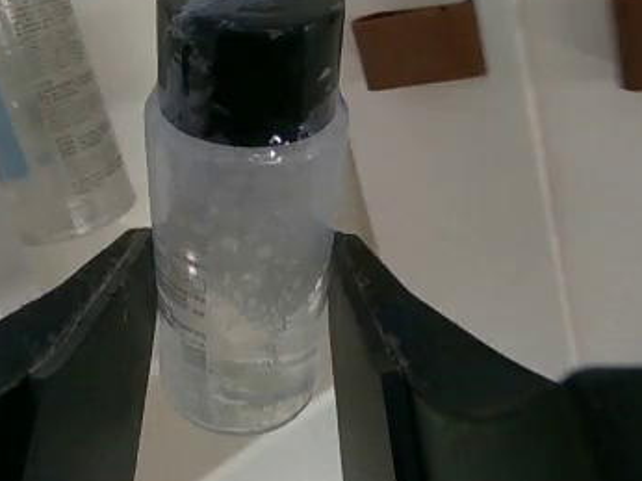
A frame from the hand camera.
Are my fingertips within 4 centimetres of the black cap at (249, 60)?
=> no
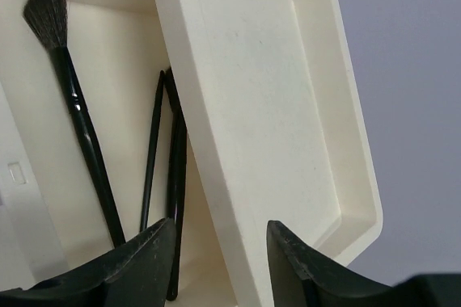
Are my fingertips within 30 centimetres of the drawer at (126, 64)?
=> yes
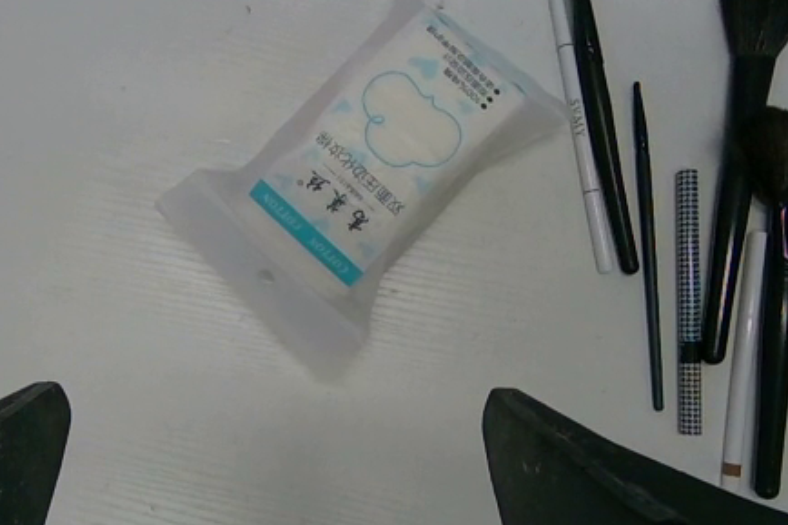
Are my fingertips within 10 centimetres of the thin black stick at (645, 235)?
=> no
